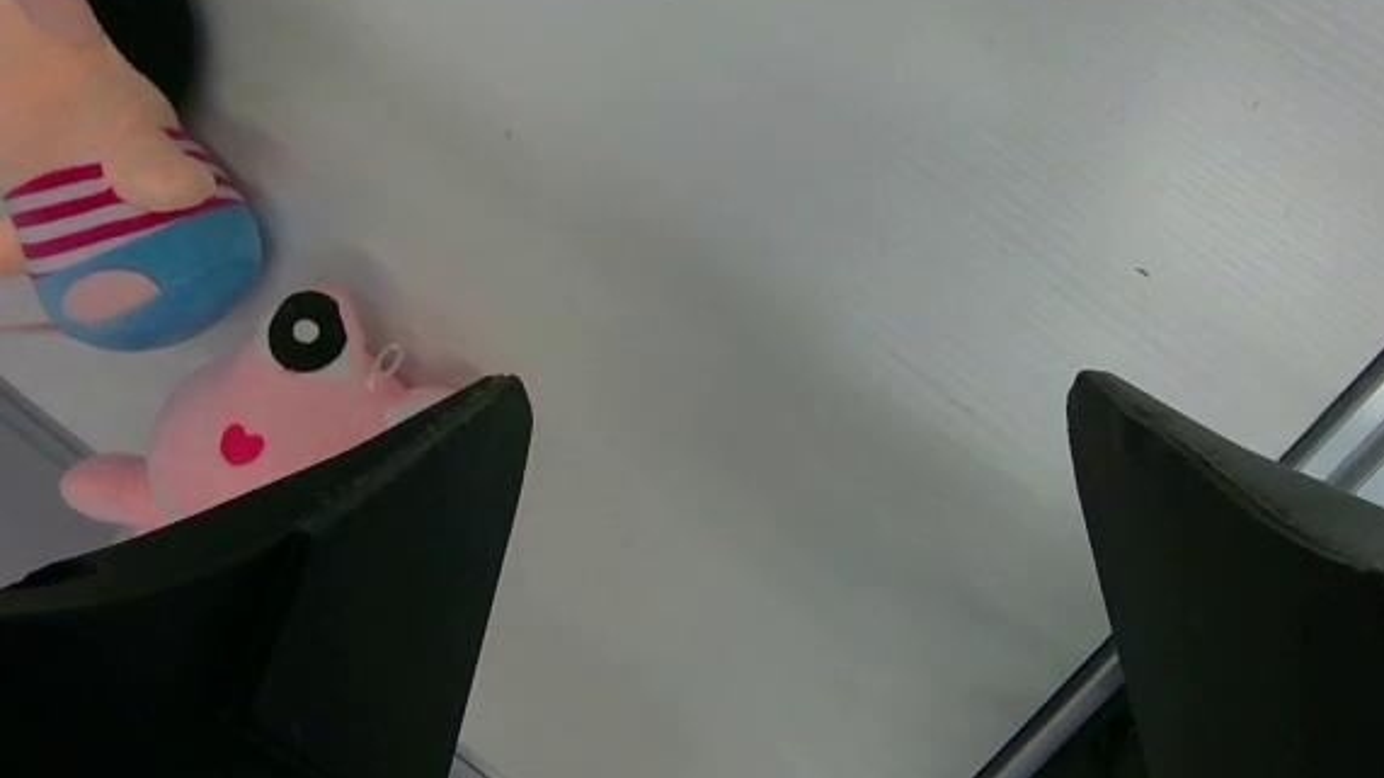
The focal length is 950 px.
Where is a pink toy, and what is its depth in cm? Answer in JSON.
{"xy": [304, 396], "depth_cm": 34.9}
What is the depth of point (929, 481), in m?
0.359
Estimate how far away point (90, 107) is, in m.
0.336
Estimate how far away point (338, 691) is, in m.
0.090
